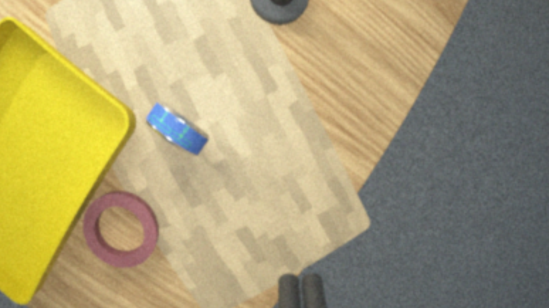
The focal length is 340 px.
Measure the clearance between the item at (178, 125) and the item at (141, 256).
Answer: 0.10 m
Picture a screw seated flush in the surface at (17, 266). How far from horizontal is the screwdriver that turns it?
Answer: 90°
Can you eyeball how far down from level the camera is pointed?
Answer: 78°
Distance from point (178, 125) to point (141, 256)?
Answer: 0.21 m
